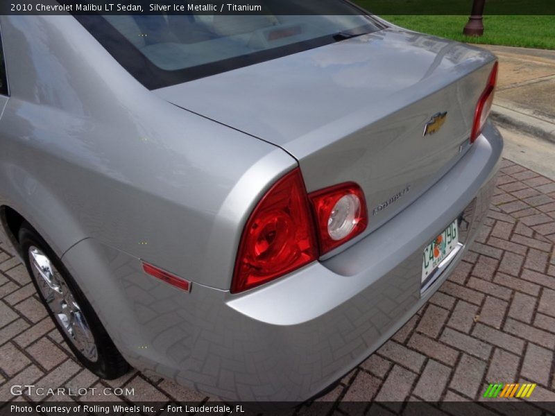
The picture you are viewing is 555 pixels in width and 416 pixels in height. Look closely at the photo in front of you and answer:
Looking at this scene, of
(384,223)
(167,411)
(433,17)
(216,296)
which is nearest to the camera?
(216,296)

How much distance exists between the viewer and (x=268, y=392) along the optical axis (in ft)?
4.90

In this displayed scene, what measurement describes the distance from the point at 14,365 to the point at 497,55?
7200mm

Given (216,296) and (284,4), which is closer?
(216,296)

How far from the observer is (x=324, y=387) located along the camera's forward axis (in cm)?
156

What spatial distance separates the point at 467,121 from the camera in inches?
78.0

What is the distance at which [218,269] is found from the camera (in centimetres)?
132

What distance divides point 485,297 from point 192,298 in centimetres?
179

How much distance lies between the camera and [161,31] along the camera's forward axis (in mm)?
1812

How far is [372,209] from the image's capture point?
1.56 meters

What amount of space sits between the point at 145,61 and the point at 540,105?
4526 mm

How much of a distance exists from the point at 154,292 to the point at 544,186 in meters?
3.20

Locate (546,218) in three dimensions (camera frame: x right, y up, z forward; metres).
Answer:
(1.76, -0.07, 3.28)

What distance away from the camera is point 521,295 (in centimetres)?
259

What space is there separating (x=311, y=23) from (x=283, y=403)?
5.21ft

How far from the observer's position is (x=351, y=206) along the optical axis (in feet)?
4.93

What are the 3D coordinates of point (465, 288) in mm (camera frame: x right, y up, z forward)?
(994, -428, 2646)

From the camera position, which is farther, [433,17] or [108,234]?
[433,17]

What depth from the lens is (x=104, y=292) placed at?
5.41 feet

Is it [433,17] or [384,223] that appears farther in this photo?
[433,17]

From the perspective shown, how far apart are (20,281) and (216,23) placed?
185 centimetres

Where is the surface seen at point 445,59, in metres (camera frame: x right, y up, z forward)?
(0.67, 0.59, 1.99)

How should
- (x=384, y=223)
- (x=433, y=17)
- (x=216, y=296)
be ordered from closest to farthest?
(x=216, y=296)
(x=384, y=223)
(x=433, y=17)
